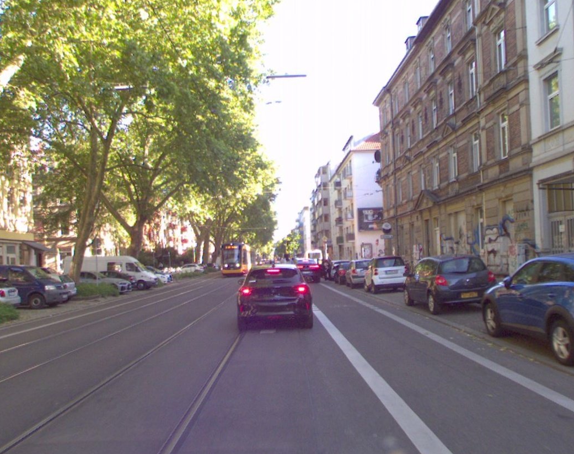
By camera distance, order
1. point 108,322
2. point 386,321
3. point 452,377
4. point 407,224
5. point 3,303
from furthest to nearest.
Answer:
point 407,224 > point 3,303 > point 108,322 > point 386,321 > point 452,377

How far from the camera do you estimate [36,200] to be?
57305mm

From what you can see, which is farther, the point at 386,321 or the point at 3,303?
the point at 3,303

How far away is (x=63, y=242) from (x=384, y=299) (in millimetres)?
51514

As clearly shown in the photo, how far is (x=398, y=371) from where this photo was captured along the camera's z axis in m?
7.15

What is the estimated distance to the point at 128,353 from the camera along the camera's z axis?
9.13 metres

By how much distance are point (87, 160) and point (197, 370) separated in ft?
96.3

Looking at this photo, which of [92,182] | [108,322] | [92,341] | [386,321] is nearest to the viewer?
[92,341]

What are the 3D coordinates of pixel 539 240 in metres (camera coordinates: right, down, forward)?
(9.68, 0.56, 20.89)

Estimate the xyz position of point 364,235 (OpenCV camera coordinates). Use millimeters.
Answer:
(9349, 1145, 65585)

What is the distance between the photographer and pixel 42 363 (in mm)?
8516

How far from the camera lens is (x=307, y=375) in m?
6.88

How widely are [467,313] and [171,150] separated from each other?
76.4 feet

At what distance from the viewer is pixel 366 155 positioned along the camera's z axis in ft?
217

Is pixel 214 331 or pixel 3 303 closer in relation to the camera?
pixel 214 331

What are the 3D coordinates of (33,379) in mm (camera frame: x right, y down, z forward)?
(-3523, 2090, 7183)

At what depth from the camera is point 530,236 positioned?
21528 mm

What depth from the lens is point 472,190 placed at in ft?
89.7

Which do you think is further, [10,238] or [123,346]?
[10,238]

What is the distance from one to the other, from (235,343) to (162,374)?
264cm

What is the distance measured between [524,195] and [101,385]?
19.5m

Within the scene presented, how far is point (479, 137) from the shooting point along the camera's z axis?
26763 mm

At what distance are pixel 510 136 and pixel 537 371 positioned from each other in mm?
17894
